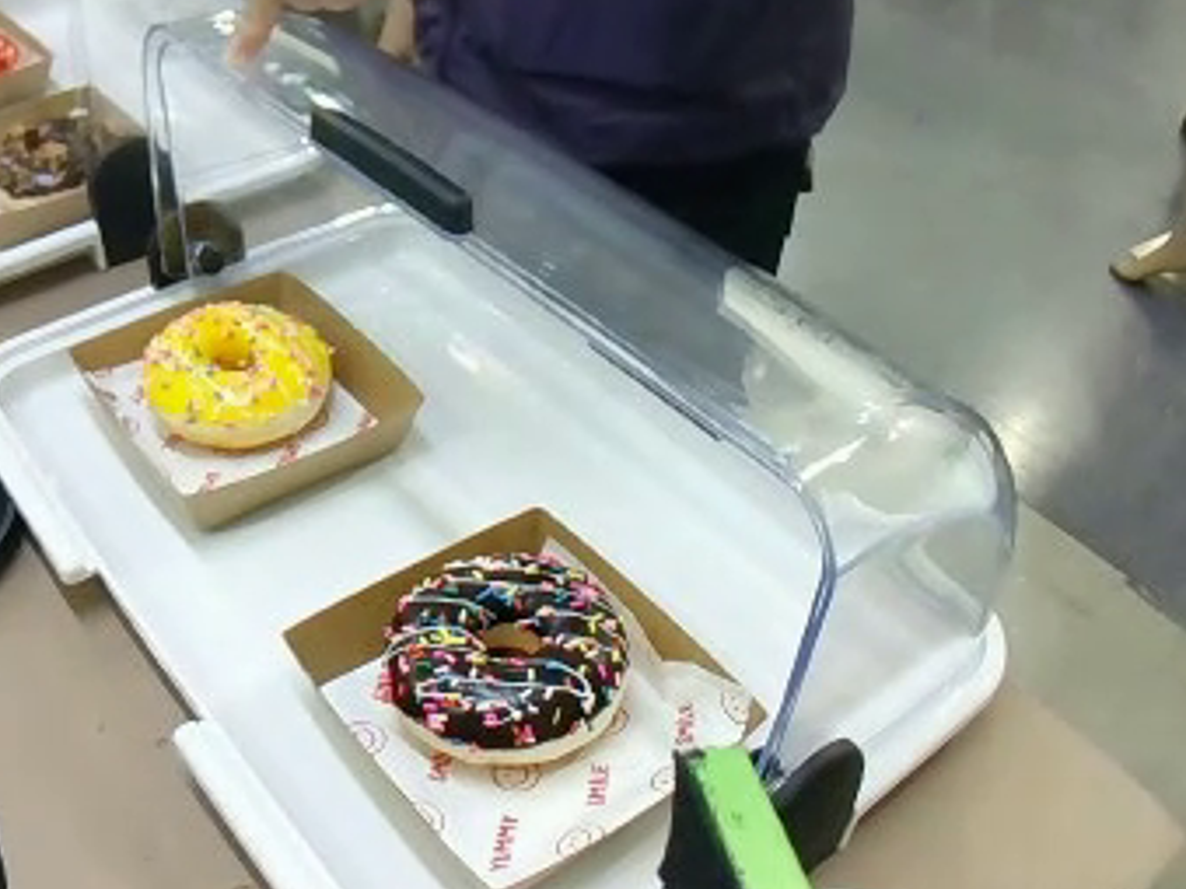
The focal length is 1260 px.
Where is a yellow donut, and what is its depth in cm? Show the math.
Pixel: (236, 372)
Edges: (145, 376), (330, 376)
Apparent span = 330 - 145 = 185 px
Physical span ≈ 9.1 cm
Depth = focal length · physical span / apparent span = 1260 · 9.1 / 185 = 62.0 cm
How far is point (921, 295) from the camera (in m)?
2.113
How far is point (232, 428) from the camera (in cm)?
59.0
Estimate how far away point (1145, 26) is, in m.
3.185
